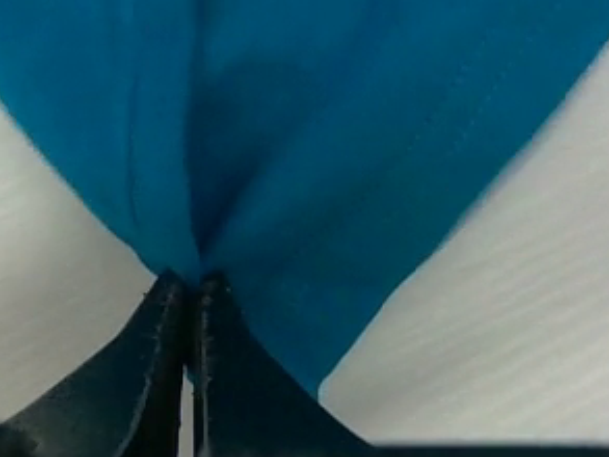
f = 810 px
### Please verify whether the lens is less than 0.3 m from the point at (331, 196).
yes

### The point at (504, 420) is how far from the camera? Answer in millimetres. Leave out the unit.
169

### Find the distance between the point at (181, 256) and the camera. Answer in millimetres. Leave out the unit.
145

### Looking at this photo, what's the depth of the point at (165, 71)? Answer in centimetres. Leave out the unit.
13.6

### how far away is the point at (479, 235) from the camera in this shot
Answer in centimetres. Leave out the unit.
15.5

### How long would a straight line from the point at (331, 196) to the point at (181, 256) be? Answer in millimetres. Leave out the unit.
29

